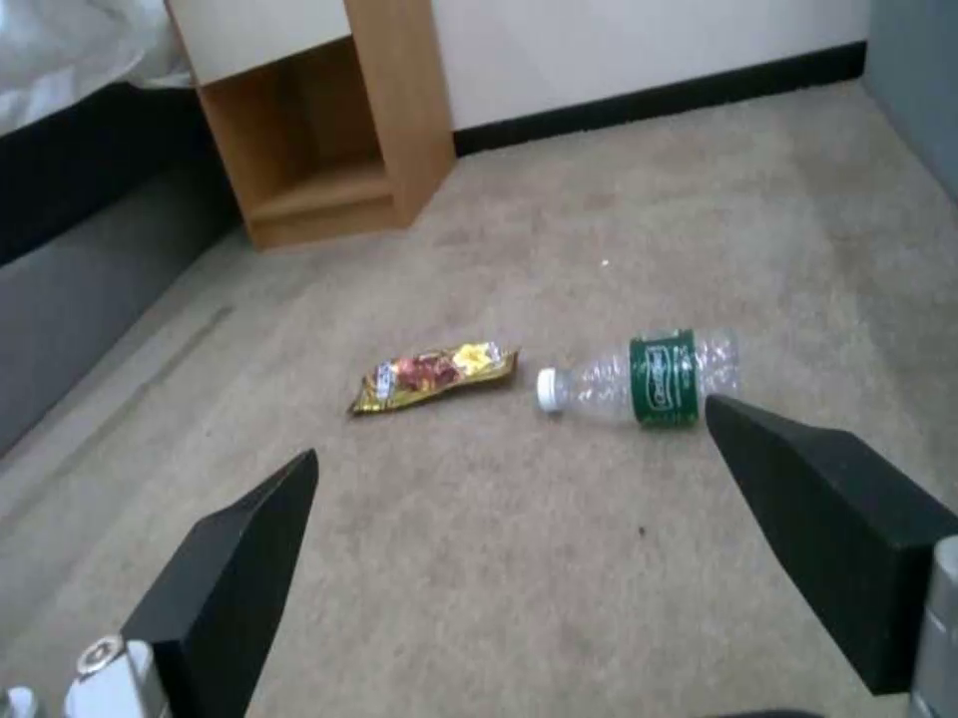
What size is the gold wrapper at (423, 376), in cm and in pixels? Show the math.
Physical span ≈ 18.5 cm
Edges: (360, 394), (512, 351)
Span in pixels = √((512 − 360)² + (394 − 351)²) = 158 px
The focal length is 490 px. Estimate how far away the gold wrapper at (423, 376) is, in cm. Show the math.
Distance from the camera = focal length × physical span ÷ span in pixels = 490 × 18.5 ÷ 158 = 57.4 cm
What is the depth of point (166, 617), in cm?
8.0
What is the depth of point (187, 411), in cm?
68.3
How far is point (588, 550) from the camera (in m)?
0.377
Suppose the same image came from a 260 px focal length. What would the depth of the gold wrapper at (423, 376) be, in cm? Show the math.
Distance from the camera = focal length × physical span ÷ span in pixels = 260 × 18.5 ÷ 158 = 30.4 cm
